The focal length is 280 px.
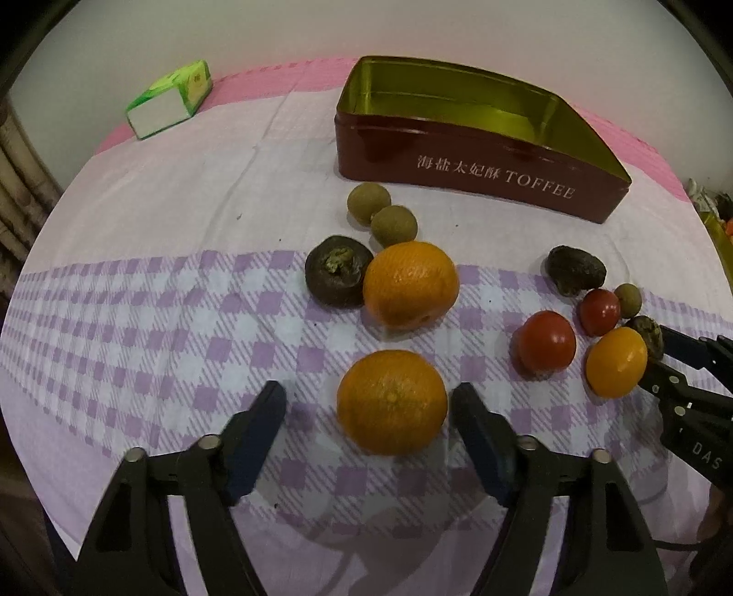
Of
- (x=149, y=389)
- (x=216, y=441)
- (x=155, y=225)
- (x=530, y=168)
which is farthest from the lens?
(x=155, y=225)

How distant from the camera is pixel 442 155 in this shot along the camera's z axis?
0.144 m

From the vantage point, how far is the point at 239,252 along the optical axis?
6.00 inches

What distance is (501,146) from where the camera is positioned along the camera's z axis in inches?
5.14

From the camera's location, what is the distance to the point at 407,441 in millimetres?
89

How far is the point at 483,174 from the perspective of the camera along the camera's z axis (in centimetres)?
15.2

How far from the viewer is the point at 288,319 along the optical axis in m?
0.135

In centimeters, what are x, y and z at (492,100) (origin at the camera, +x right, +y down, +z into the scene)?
(14.1, -23.9, 23.1)

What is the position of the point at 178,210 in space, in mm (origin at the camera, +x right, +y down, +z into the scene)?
(-145, -77, 171)

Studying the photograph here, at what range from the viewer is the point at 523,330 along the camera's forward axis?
11.9 centimetres

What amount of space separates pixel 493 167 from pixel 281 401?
17.2cm

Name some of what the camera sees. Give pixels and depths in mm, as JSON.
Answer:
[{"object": "red toffee tin", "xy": [481, 151], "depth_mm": 137}, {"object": "counter", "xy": [138, 321], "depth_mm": 134}]

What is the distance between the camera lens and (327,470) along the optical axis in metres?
0.106

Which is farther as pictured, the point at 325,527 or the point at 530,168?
the point at 530,168

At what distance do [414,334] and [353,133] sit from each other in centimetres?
11.6

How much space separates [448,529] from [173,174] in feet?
1.069

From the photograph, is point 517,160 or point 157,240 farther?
point 157,240

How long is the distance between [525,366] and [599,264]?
3.05 inches
